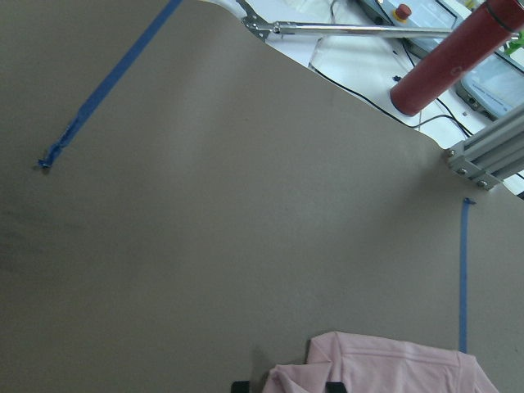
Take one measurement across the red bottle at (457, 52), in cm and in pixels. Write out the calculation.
Actual size ≈ 5.8 cm
Endpoints: (446, 38), (471, 68)
Apparent size = √((471 - 446)² + (68 - 38)²) = 39 px
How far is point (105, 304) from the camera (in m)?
0.253
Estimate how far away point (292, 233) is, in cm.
33.7
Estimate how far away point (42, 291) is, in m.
0.241
